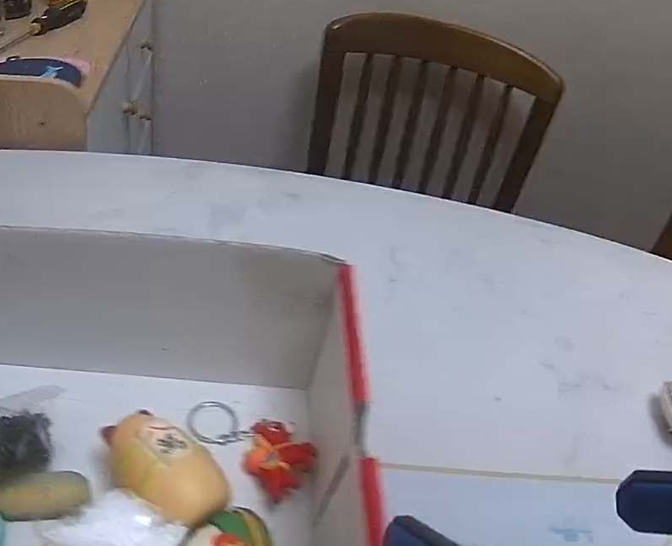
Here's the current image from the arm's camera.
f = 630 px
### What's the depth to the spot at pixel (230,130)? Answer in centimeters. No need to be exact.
About 126 cm.

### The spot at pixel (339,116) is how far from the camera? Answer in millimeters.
Approximately 1162 mm.

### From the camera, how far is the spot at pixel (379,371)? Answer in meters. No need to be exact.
Somewhere near 0.44 m.

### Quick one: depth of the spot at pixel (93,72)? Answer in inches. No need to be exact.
Its depth is about 26 in.

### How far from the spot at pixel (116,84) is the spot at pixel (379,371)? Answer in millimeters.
541 mm or so.

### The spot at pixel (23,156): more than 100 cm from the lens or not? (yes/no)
No

